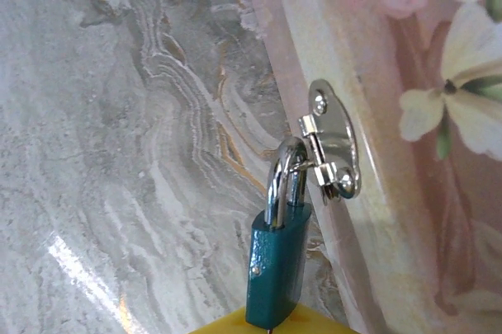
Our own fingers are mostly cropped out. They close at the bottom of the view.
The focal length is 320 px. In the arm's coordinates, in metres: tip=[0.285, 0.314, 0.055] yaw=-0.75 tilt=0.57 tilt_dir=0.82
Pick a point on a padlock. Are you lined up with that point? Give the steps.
Padlock: pixel (279, 228)
Going straight down, the gripper lands at: (268, 296)
Offset right in the picture ~ 0.002 m
Offset up in the picture ~ 0.025 m
Picture right, in the arm's axes = (cos(yaw), sin(yaw)) = (cos(-0.75), sin(-0.75)) = (0.732, -0.682)
Picture up, in the arm's axes = (-sin(yaw), cos(yaw)) = (0.682, 0.732)
Move = offset right * picture right + offset up * picture up = 0.002 * (0.732, -0.682) + 0.025 * (0.682, 0.732) = (0.019, 0.017) m
Target = tip + move = (0.285, 0.314) + (0.019, 0.017) = (0.304, 0.331) m
Length of the move = sqrt(0.019**2 + 0.017**2) = 0.025 m
Lined up (within 0.02 m)? 0.025 >= 0.02, so no
